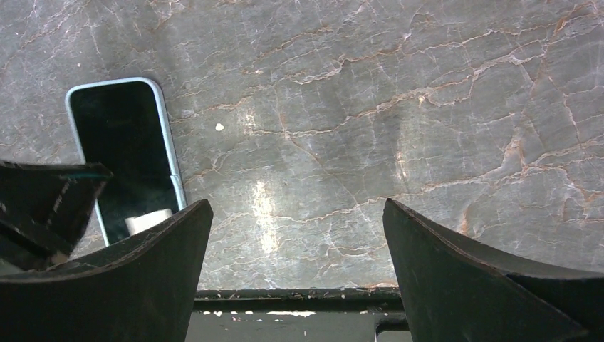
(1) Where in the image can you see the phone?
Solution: column 125, row 142
